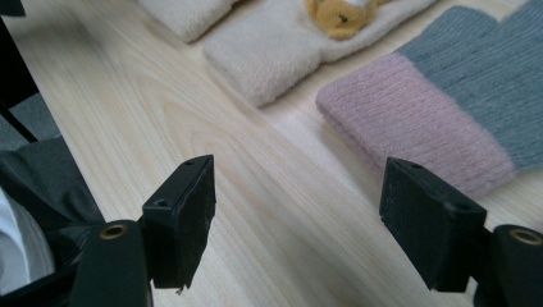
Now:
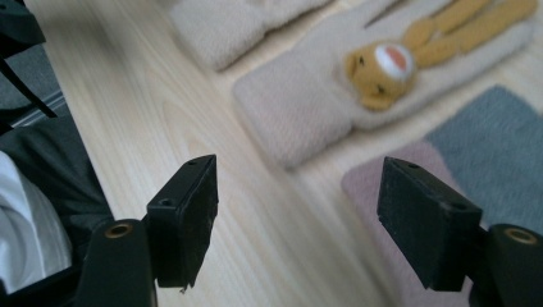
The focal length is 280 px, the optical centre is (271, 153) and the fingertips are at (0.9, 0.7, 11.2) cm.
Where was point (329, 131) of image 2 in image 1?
[299, 61]
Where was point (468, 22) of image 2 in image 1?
out of view
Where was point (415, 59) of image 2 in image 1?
out of view
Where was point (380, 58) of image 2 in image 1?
out of view
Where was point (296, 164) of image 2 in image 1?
[270, 98]
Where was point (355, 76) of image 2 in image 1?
[318, 13]
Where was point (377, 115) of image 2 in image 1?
[343, 42]
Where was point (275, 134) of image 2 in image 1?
[246, 71]
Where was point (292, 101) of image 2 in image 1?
[260, 43]
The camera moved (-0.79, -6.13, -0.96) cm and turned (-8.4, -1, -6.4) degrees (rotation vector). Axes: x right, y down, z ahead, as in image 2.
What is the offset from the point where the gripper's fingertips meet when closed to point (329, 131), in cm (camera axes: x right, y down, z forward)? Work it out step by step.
In image 1: (299, 61)
Lens distortion: small
Without the rotation = (299, 61) rotated by (8.4, 1, 6.4) degrees = (319, 17)
Shift in y = 17 - 131 = -114 px
Pixels from centre = 17 - 153 = -136 px
Depth = (focal length * move down - pixels from centre * move ahead) / shift = (280 * (-6.13) - (-136) * (-0.96)) / (-114) = (-1716.4 - 130.56) / (-114) = -1846.96 / (-114) = 16.2 cm
Right of the camera = (x - centre x) * depth / focal length = (329 - 271) * 16.2 / 280 = 3.4 cm
Down from the camera = (y - centre y) * depth / focal length = (131 - 153) * 16.2 / 280 = -1.3 cm
From the fingertips = (right, down, depth) - fingertips = (3.4, -1.3, 16.2) - (0.9, 0.7, 11.2) = (2.5, -2.0, 5.0) cm
Would the fingertips close on that exact spot? no
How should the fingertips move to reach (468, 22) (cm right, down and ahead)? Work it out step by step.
In image 1: out of view, so can't triangulate
Estimated depth ~ 18.0 cm
Right of the camera ~ 12.8 cm
Down from the camera ~ -8.6 cm
From the fingertips = (right, down, depth) - fingertips = (12.8, -8.6, 18.0) - (0.9, 0.7, 11.2) = (11.9, -9.3, 6.8) cm
Would the fingertips close on that exact spot? no
